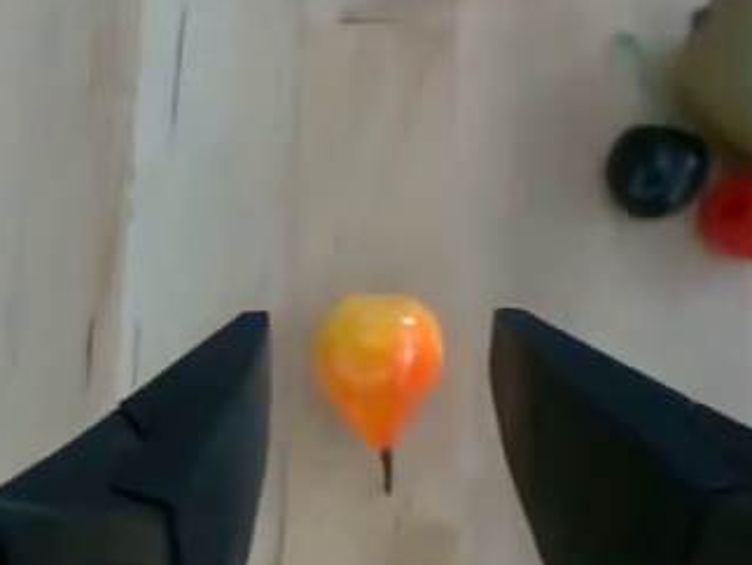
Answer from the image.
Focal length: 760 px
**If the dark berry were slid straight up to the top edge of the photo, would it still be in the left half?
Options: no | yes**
no

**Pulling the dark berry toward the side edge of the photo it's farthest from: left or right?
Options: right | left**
left

